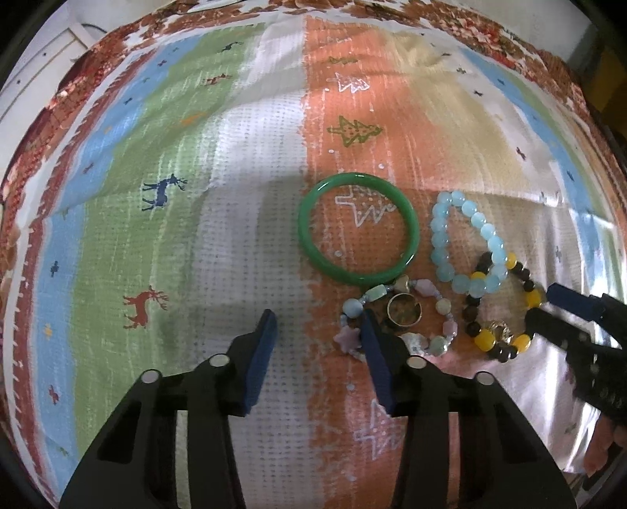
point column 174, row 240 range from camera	129 mm
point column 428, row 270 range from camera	134 mm
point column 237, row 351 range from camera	84 mm
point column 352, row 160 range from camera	157 mm
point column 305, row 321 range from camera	121 mm
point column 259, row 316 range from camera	119 mm
